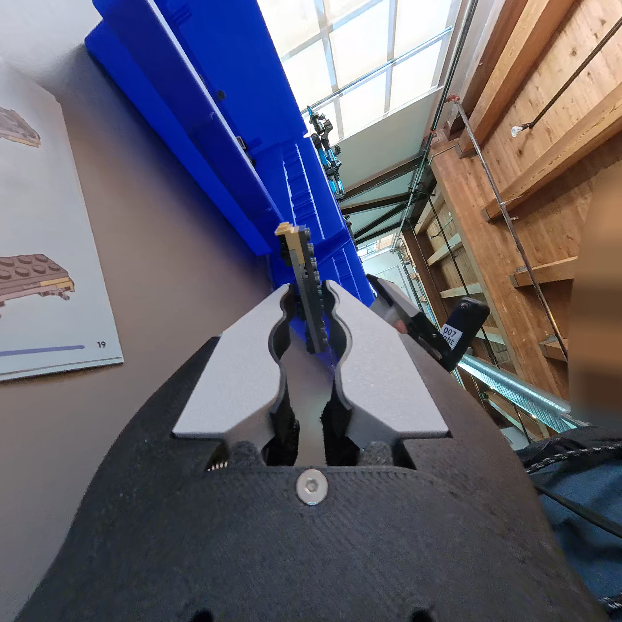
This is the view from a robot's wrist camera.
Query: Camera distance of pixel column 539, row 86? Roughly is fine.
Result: 2.97 metres.
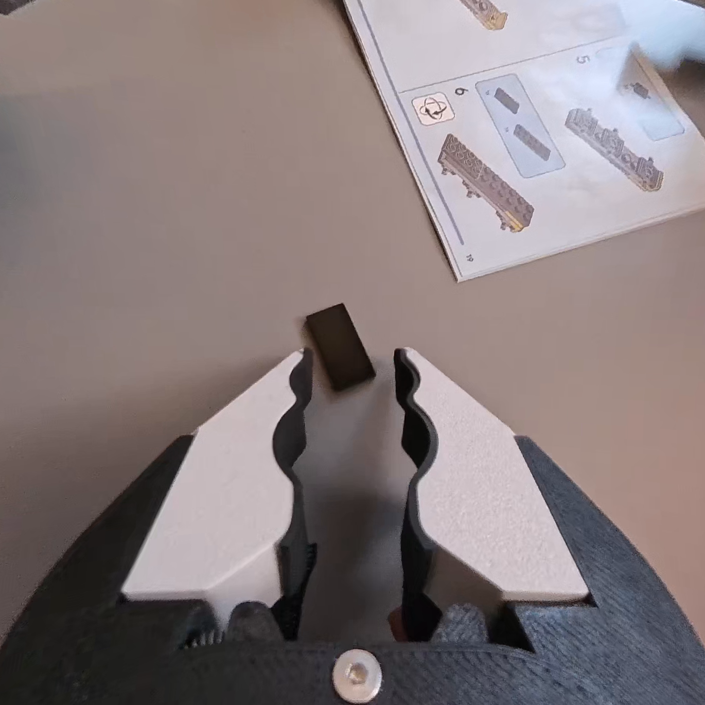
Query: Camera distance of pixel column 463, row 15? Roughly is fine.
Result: 0.22 metres.
